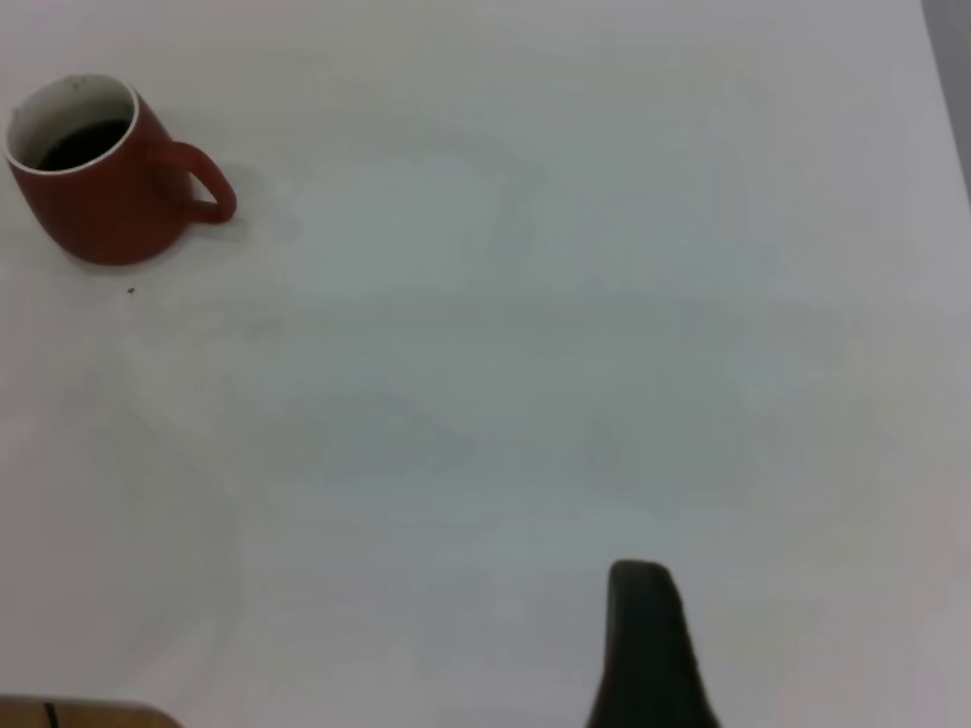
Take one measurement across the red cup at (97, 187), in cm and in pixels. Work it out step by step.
Physical size ≈ 9.3 cm
Edges: (50, 235), (161, 125)
Size in the image = √((161 − 50)² + (235 − 125)²) = 156 px
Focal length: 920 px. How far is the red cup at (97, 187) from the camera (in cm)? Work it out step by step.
Depth = focal length × physical size ÷ size in the image = 920 × 9.3 ÷ 156 = 54.8 cm
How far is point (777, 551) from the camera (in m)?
0.478
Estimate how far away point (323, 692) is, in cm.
45.0
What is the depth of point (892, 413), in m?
0.514
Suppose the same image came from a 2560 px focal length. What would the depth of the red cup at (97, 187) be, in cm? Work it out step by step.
Depth = focal length × physical size ÷ size in the image = 2560 × 9.3 ÷ 156 = 152.6 cm
